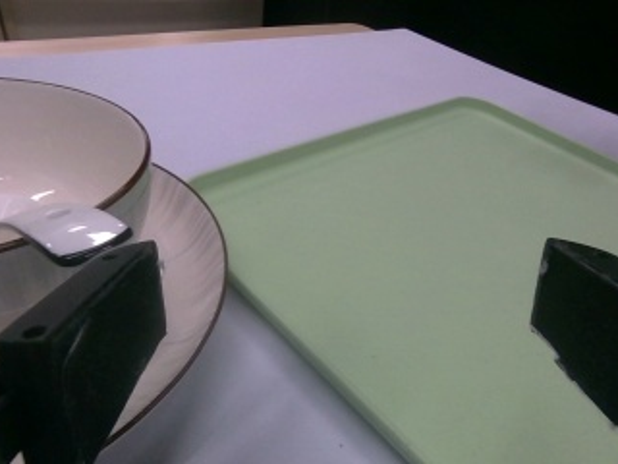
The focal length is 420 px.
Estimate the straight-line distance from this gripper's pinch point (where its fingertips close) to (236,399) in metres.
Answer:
0.083

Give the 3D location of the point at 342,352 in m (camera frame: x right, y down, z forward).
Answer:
(0.015, 0.053, 0.184)

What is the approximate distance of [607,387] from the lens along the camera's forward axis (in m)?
0.074

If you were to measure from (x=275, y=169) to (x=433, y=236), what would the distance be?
0.113 metres

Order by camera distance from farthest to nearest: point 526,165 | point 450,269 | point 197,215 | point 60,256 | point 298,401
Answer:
point 526,165 → point 450,269 → point 197,215 → point 298,401 → point 60,256

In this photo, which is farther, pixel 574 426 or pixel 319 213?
pixel 319 213

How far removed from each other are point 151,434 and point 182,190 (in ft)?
0.358

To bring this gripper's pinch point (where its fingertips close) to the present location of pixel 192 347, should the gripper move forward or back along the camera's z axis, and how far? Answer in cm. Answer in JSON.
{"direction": "forward", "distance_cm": 2.7}

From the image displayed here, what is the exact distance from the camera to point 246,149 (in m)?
0.304

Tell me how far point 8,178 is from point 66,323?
0.153 metres

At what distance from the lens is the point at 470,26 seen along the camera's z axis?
47.47 inches

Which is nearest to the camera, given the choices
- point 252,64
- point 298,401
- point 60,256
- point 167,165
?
point 60,256

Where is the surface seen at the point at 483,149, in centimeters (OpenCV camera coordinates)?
(15.8, -7.4, 38.0)

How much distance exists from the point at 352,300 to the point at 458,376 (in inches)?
2.31

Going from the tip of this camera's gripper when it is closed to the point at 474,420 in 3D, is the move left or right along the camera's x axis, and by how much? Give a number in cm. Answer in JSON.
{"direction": "right", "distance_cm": 5.9}

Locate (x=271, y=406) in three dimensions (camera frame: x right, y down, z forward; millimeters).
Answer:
(-15, 67, 161)

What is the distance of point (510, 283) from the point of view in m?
0.245

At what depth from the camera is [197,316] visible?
158 millimetres

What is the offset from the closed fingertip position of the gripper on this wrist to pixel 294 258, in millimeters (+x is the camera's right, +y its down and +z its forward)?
(-17, 6, 110)

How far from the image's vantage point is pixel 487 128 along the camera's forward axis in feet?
1.374

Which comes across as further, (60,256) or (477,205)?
(477,205)

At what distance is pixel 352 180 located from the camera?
0.966ft

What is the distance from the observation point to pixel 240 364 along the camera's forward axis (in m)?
0.173

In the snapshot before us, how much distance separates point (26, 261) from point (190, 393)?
0.260ft

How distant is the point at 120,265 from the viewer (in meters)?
0.077

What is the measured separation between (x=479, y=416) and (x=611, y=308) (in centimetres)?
12.0

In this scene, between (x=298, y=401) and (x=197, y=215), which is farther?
(x=197, y=215)
